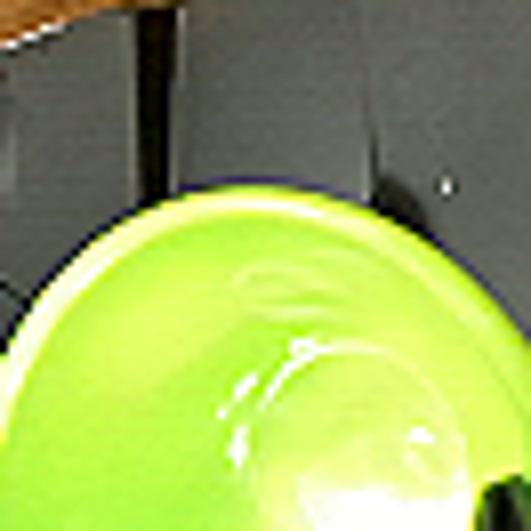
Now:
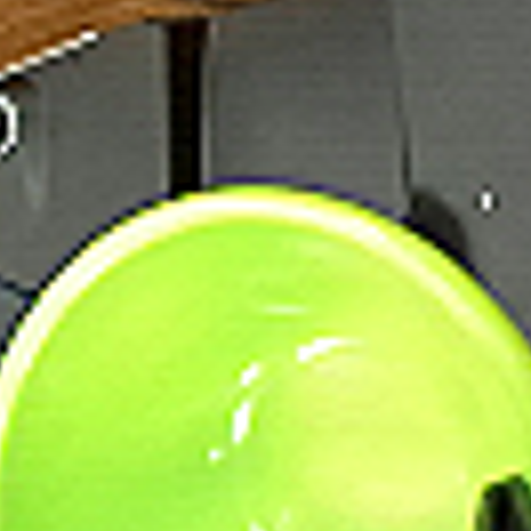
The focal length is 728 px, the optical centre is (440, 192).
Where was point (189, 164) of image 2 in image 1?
[157, 149]
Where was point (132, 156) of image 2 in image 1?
[102, 143]
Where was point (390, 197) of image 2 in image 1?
[358, 182]
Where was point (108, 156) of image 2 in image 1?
[77, 143]
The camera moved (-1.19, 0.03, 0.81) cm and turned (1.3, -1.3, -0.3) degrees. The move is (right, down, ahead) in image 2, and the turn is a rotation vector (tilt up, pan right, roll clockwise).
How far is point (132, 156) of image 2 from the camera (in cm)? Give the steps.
Same point in image 1: (102, 143)
Lens distortion: small
With the camera's turn undone = (102, 143) rotated by (-1.3, 1.3, 0.3) degrees = (123, 158)
Shift in x = 123 − 132 = -9 px, too small to triangulate
Estimated depth ≈ 56.1 cm
